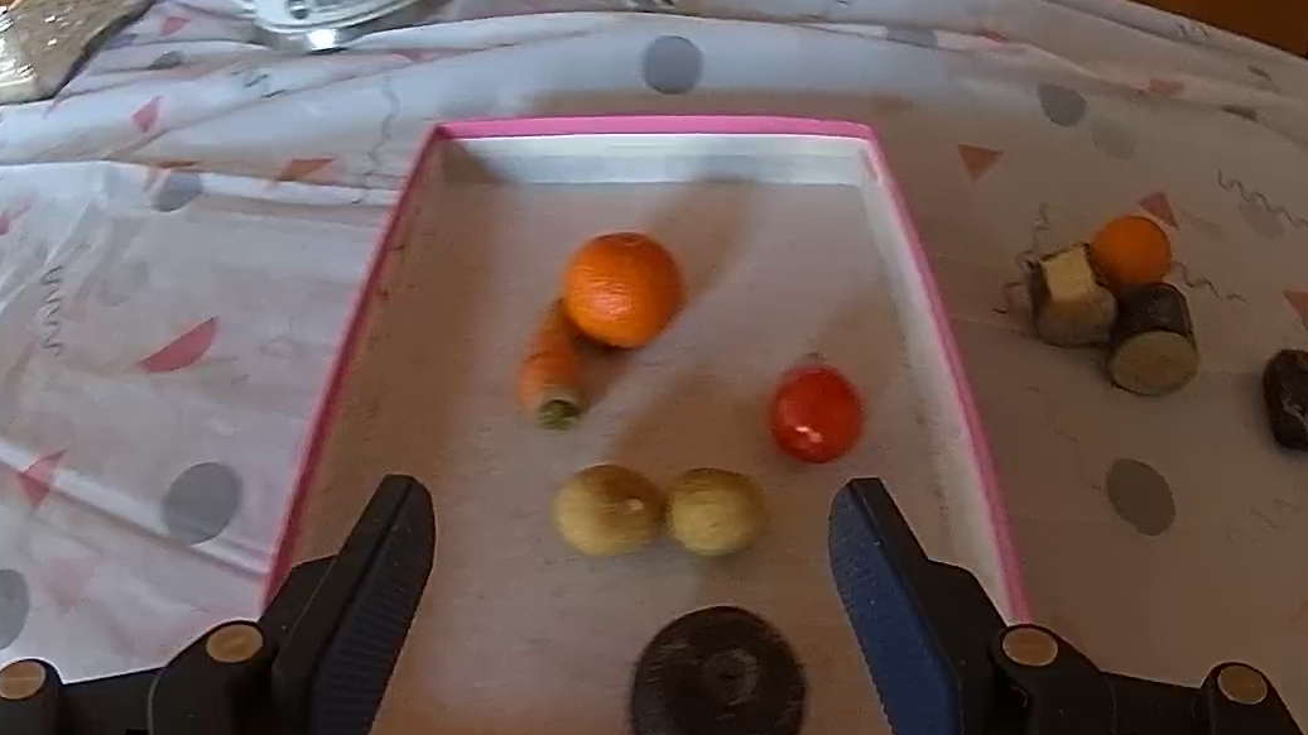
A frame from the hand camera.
> in the frame, does the carrot sit left or right of the red tomato near (x=816, y=412)?
Left.
> Is the red tomato near (x=816, y=412) skinnier than 1.3 cm?
No.
> which way does the tissue box near (x=49, y=5) move in the image to get to the carrot, up or down?
Down.
> If you start at the tissue box near (x=49, y=5) and move toward the pink-rimmed tray near (x=761, y=268) in the picture, do you go down or up?
Down.
> What depth direction, closer to the camera or farther from it, takes the pink-rimmed tray near (x=761, y=268) to the tissue box near (x=49, y=5)?
Farther.
> Camera stays still; the tissue box near (x=49, y=5) moves. Right or left to be horizontally centred?
Right.
